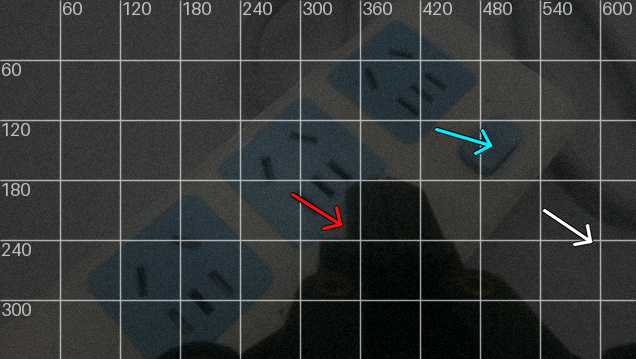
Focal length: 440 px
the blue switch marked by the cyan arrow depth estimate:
4.7 in
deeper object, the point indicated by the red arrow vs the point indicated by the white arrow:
the point indicated by the white arrow
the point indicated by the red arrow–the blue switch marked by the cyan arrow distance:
1.9 in
